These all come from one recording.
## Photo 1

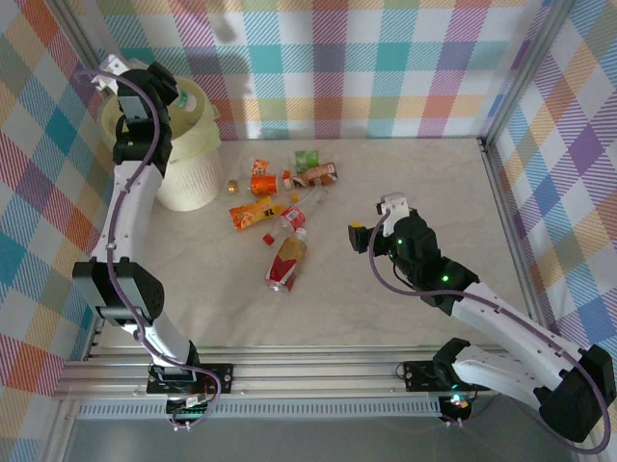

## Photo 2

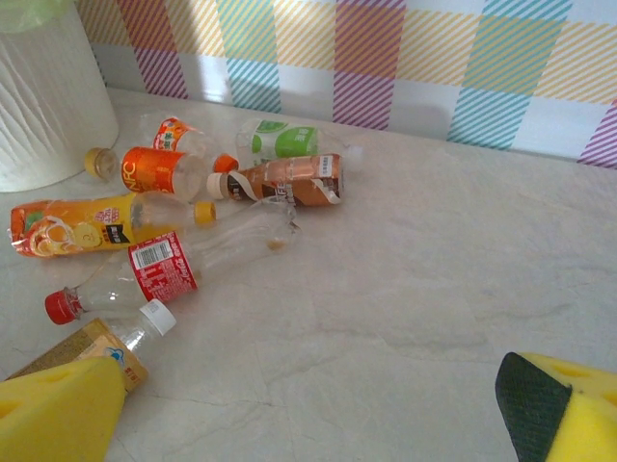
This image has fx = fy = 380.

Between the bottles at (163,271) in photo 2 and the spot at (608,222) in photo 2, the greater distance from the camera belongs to the spot at (608,222) in photo 2.
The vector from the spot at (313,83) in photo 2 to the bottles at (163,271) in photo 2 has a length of 37 centimetres.
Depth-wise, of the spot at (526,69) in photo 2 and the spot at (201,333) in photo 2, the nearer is the spot at (201,333) in photo 2.
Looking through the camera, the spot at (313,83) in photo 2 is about 57 centimetres away.
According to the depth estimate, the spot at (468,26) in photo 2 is 45 centimetres from the camera.
